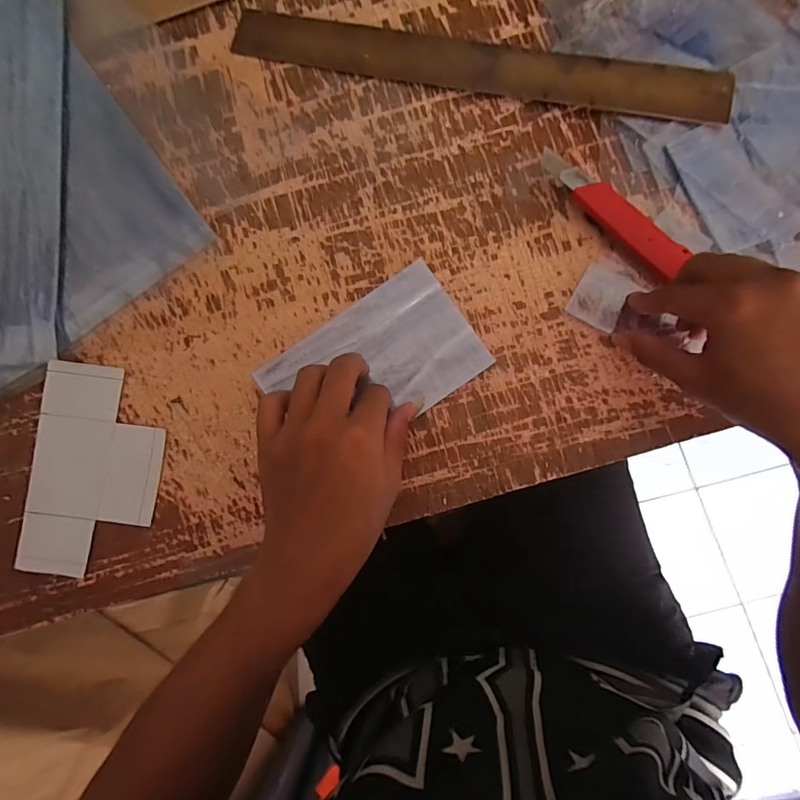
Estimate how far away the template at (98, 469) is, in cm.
34.1
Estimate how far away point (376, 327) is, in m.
0.340
